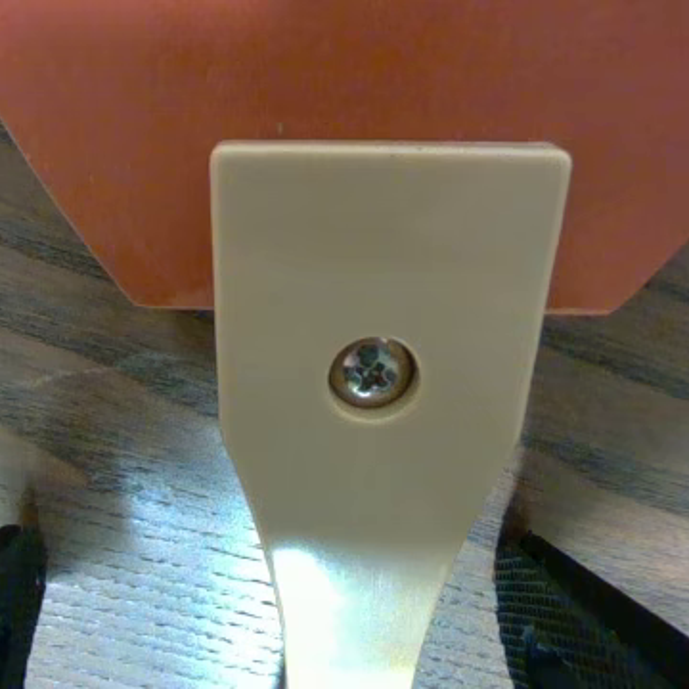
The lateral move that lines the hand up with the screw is 0.5 inches to the right.
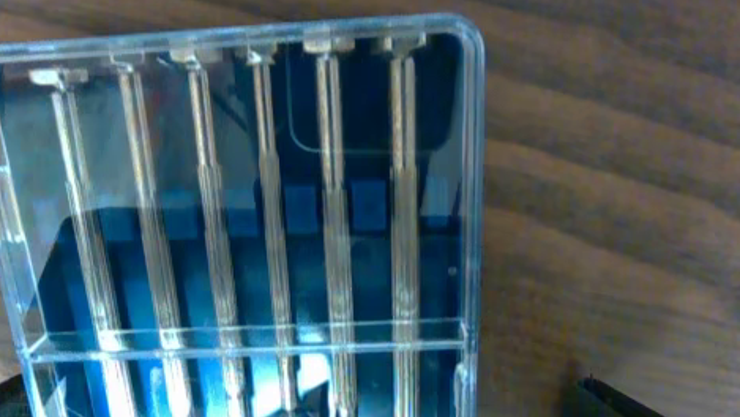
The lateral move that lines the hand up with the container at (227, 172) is 0.5 inches to the left.
